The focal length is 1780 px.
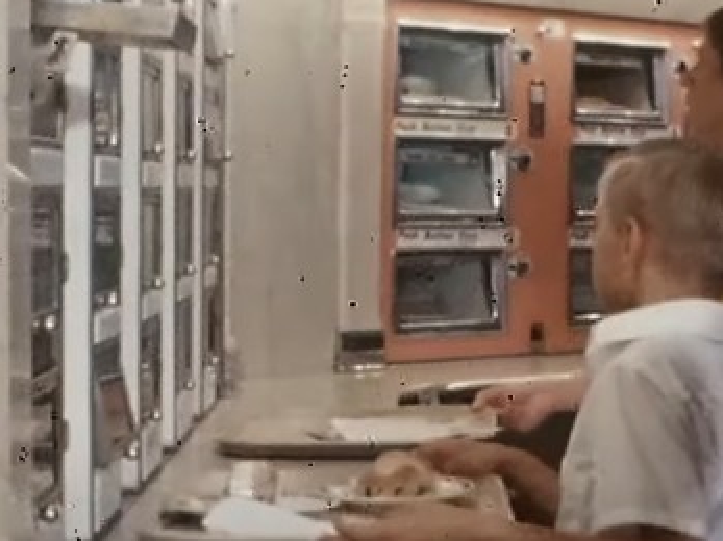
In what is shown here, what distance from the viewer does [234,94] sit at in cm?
367

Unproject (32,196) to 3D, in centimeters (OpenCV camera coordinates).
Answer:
(-30, -7, 170)

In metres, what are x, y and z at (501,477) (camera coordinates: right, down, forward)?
(0.20, 0.29, 2.49)

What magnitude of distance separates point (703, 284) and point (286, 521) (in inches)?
22.3

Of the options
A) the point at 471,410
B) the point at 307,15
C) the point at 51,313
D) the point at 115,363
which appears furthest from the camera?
the point at 307,15

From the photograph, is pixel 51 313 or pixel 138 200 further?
pixel 138 200

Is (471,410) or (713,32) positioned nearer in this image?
(713,32)

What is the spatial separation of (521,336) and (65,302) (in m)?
2.52

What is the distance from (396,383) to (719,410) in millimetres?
1801

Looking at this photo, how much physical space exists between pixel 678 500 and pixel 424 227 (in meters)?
2.36

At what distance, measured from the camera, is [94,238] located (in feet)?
6.95

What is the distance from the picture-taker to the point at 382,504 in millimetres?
2135

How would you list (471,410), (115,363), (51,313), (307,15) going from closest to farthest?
(51,313), (115,363), (471,410), (307,15)

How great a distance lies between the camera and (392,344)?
420cm

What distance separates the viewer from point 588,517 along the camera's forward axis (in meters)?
1.96

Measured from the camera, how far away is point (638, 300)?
2.11 m

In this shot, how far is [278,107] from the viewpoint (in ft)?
12.8

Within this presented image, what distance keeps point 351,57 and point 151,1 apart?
164cm

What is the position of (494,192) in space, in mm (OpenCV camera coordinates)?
(326, -191, 4344)

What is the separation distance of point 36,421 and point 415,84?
2.56m

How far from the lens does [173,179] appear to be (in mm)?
2772

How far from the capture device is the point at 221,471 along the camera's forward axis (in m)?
2.62

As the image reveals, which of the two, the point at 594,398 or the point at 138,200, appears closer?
the point at 594,398
